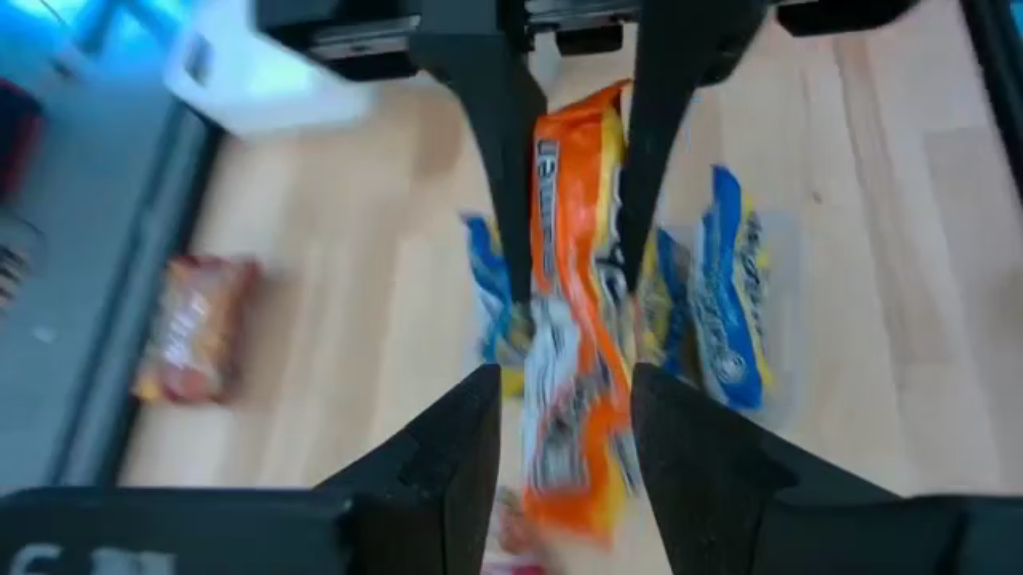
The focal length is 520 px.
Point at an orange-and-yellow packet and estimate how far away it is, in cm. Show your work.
Pixel: (581, 358)
Edges: (573, 104), (582, 533)
Span in pixels = √((582 - 573)² + (533 - 104)²) = 429 px
Physical span ≈ 12.1 cm
Distance from the camera = focal length × physical span / span in pixels = 520 × 12.1 / 429 = 14.7 cm
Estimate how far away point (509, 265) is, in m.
0.162
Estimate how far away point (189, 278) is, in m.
0.471
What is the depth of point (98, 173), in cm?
198.8
